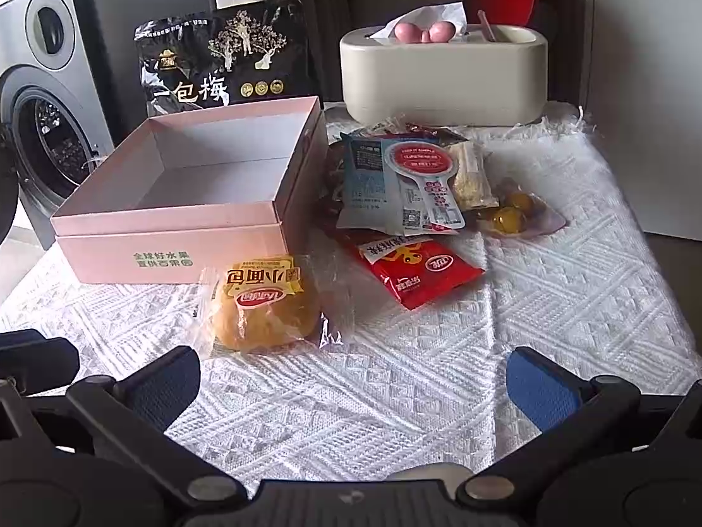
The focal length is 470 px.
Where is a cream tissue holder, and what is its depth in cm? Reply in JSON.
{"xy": [440, 76], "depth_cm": 49.0}
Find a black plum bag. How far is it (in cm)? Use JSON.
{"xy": [225, 64], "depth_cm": 54.5}
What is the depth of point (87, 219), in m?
0.319
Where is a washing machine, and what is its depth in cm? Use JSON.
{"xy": [36, 94], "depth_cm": 94.0}
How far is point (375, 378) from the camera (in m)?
0.263
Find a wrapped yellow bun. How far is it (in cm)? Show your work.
Location: (263, 309)
Opposite edges: (210, 313), (317, 295)
Size in the image = sqrt((317 - 210)^2 + (313 - 295)^2) = 109 px
Physical size ≈ 6.8 cm
Distance = focal length * physical size / size in the image = 470 * 6.8 / 109 = 29.3 cm
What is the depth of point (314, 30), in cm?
75.0
